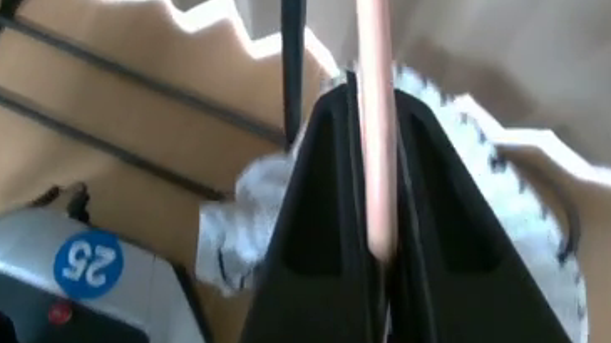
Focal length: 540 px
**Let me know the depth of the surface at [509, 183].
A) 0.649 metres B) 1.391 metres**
A

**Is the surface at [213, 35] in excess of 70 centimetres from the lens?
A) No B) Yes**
B

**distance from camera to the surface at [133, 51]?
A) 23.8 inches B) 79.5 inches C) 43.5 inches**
C

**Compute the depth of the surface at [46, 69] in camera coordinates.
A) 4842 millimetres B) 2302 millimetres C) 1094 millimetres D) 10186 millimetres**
C

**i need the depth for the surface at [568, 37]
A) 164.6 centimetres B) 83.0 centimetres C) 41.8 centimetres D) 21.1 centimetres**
B

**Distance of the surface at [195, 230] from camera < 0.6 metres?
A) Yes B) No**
B

